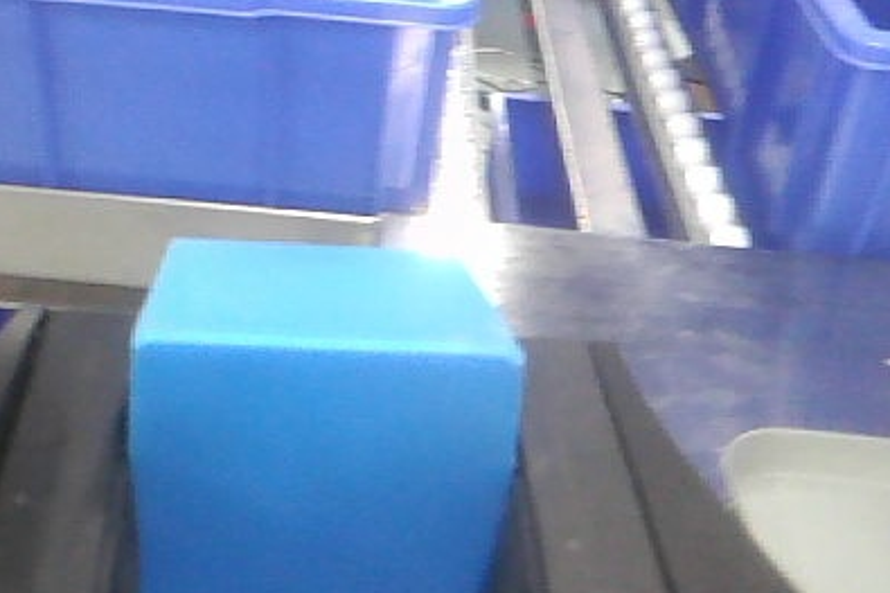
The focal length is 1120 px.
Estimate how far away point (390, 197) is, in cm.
67.3
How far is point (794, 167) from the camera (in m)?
0.665
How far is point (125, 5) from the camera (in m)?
0.588
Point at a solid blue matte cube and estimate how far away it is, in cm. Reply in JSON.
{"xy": [327, 393], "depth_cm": 9.7}
